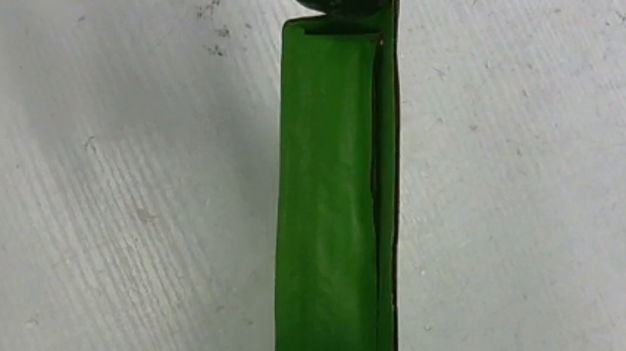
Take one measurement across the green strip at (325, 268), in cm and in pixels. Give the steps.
True span ≈ 2.2 cm
Edges: (277, 268), (395, 270)
Span in pixels = sqrt((395 - 277)^2 + (270 - 268)^2) = 118 px
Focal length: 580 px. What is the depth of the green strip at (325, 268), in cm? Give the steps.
Distance = focal length * true span / span in pixels = 580 * 2.2 / 118 = 10.8 cm
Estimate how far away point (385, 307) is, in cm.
10.8
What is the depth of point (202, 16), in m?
0.214
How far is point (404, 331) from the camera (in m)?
0.208
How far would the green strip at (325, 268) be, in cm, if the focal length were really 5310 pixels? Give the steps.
Distance = focal length * true span / span in pixels = 5310 * 2.2 / 118 = 99.0 cm
